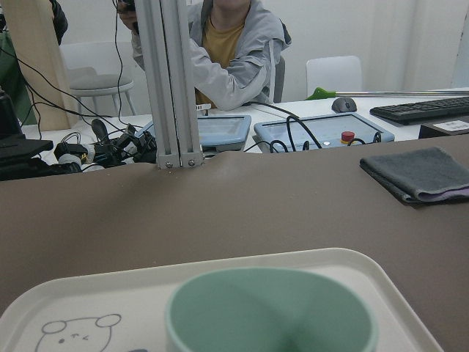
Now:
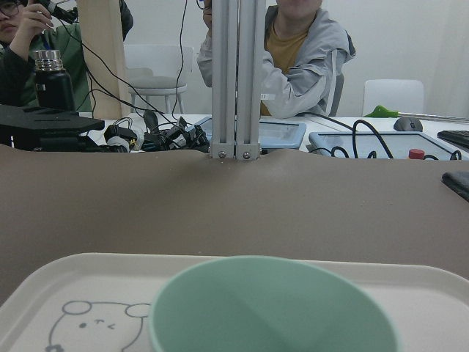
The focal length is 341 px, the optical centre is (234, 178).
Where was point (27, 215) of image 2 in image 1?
out of view
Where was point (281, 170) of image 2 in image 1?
[223, 173]
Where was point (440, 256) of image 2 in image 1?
[350, 235]
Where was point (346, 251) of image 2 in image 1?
[277, 242]
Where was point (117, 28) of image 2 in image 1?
[52, 39]
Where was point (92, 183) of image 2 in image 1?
[50, 210]
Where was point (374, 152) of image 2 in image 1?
[307, 142]
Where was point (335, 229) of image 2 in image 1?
[268, 224]
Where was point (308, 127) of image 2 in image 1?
[252, 119]
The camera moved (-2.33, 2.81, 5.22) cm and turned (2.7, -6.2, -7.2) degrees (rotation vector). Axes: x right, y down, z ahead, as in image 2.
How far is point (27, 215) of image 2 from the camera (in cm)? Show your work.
In image 1: out of view, so can't triangulate
Estimated depth ~ 32.9 cm
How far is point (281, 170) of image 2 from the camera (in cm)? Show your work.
In image 1: (223, 173)
Lens distortion: small
With the camera's turn undone = (223, 173) rotated by (-2.7, 6.2, 7.2) degrees = (260, 190)
Shift in x = 260 - 281 = -21 px
Pixels from centre = 260 - 234 = 26 px
Depth = (focal length * move right - pixels from centre * move ahead) / shift = (341 * (-2.33) - 26 * 5.22) / (-21) = (-794.53 - 135.72) / (-21) = -930.25 / (-21) = 44.3 cm
